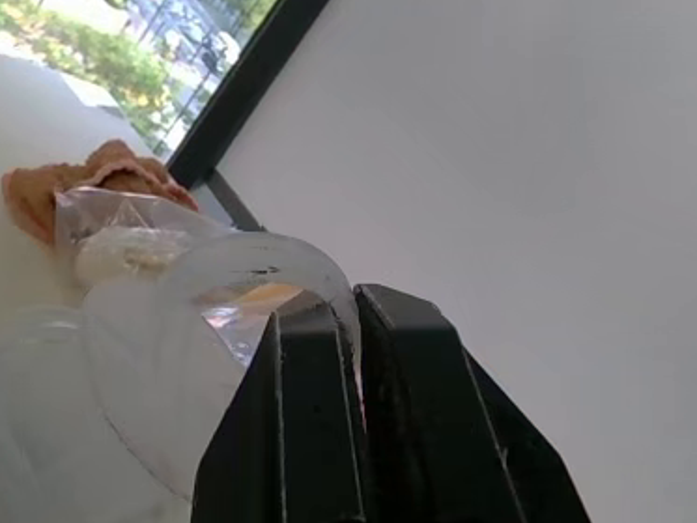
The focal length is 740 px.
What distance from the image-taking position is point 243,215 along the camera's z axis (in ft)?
2.81

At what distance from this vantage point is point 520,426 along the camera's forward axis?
71 mm

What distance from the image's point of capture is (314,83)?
84.6 centimetres

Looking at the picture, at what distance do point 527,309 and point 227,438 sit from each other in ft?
1.99

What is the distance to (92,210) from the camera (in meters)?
0.50

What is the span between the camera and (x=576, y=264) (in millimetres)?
639

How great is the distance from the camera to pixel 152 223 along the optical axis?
51.5 centimetres

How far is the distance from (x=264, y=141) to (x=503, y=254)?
33.0 centimetres

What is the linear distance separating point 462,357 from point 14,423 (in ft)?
0.30

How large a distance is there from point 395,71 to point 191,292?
2.358 ft

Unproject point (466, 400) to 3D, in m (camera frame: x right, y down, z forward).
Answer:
(0.011, 0.013, 0.071)

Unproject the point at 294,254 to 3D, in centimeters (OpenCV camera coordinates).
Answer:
(-0.8, -0.1, 11.0)

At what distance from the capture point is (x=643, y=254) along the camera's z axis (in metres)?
0.61

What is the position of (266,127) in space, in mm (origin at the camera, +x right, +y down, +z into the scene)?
(-98, -156, 868)

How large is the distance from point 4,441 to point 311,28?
2.621 ft

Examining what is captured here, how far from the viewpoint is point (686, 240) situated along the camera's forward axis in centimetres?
60.0

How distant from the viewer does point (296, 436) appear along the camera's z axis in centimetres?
6.4
